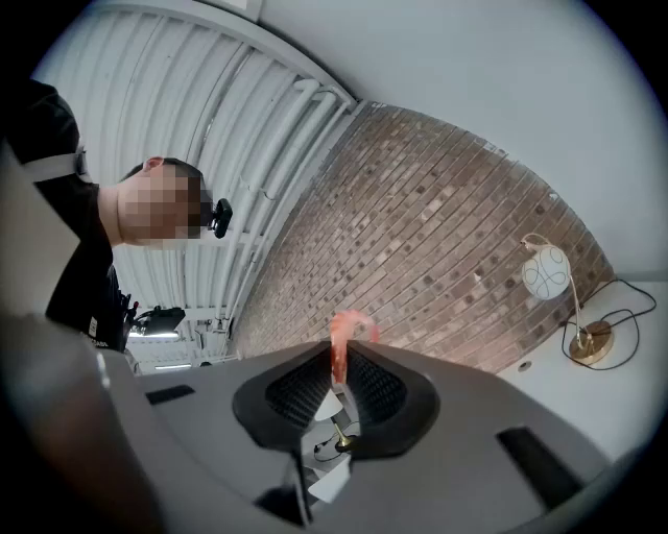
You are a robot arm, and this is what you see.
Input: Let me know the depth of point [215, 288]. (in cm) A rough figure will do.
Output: 228 cm.
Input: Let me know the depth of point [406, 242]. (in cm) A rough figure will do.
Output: 73 cm.
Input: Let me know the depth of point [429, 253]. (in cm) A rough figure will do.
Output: 66 cm.
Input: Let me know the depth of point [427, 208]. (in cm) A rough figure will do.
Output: 66 cm.
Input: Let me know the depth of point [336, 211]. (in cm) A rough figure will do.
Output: 109 cm.
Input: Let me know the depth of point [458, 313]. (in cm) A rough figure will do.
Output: 55 cm.
